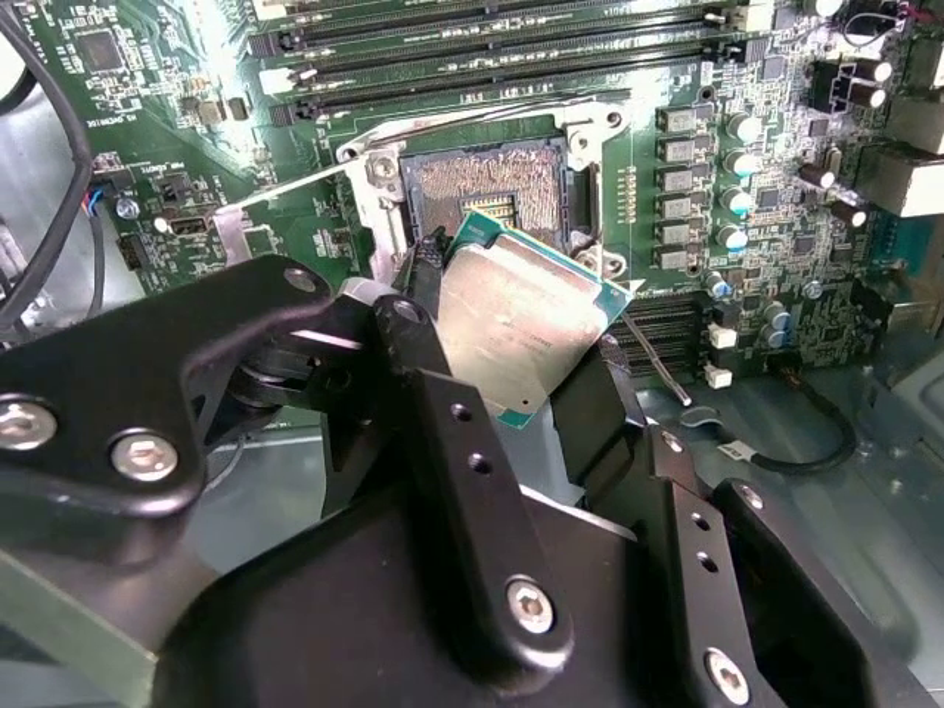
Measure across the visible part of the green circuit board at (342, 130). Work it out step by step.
True span ≈ 28.0 cm
Endpoints: (69, 94), (843, 197)
Span in pixels = √((843 − 69)² + (197 − 94)²) = 781 px
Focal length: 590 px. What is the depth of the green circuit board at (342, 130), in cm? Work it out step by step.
Depth = focal length × true span / span in pixels = 590 × 28.0 / 781 = 21.2 cm
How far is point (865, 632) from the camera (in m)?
0.090
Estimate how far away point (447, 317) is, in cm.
14.7
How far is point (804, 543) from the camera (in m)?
0.106
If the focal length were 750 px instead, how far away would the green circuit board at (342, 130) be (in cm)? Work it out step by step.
Depth = focal length × true span / span in pixels = 750 × 28.0 / 781 = 26.9 cm
